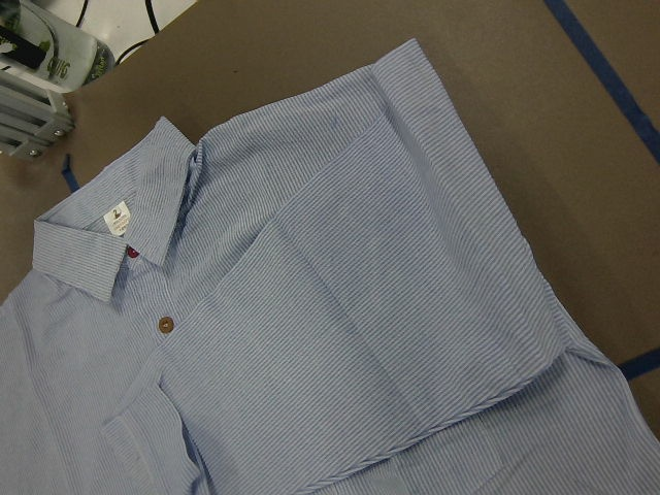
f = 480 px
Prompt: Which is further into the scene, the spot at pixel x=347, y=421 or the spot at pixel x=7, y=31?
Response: the spot at pixel x=7, y=31

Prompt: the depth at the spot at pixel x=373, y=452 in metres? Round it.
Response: around 0.30 m

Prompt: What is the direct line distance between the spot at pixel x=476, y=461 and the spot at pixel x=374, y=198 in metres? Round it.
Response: around 0.18 m

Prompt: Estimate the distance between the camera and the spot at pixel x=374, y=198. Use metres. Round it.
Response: around 0.33 m

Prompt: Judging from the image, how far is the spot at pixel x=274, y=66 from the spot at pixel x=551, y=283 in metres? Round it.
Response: around 0.26 m

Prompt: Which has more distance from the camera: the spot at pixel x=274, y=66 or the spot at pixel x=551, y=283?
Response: the spot at pixel x=274, y=66

